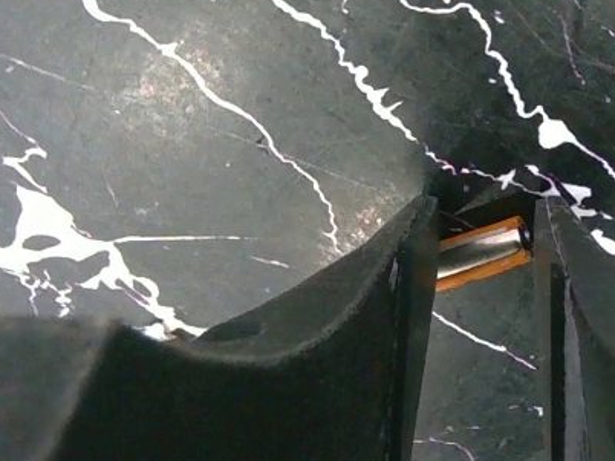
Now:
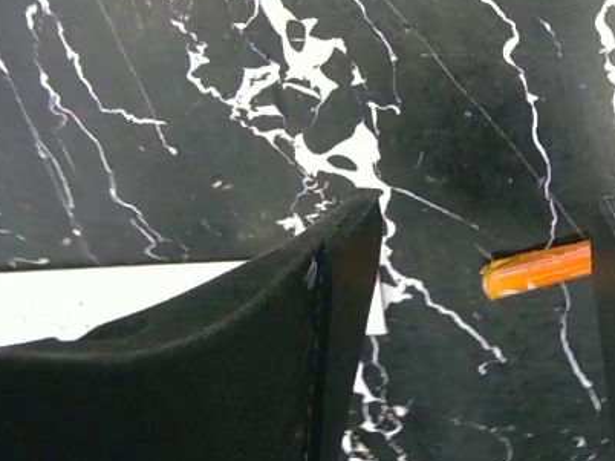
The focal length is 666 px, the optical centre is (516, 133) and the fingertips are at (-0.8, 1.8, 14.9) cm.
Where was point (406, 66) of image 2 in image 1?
[2, 94]
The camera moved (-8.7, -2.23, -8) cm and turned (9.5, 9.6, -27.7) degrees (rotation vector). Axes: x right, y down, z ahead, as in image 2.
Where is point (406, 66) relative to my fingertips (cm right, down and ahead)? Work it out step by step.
Same point in image 1: (2, 94)
Lens distortion: small
Without the rotation = (2, 94) rotated by (-9.5, -9.6, 27.7) degrees = (-116, -90)
Parallax in x = -116 - 406 = -522 px
Pixels from centre = -116 - 516 = -632 px
Depth = (focal length * move right - pixels from centre * move ahead) / parallax = (666 * (-8.7) - (-632) * (-8)) / (-522) = (-5794.2 - 5056) / (-522) = -10850.2 / (-522) = 20.8 cm
Right of the camera = (x - centre x) * depth / focal length = (406 - 516) * 20.8 / 666 = -3.4 cm
Down from the camera = (y - centre y) * depth / focal length = (66 - 133) * 20.8 / 666 = -2.1 cm
Offset = (right, down, depth) - fingertips = (-3.4, -2.1, 20.8) - (-0.8, 1.8, 14.9) = (-2.6, -3.9, 5.9) cm
Between the fingers? no
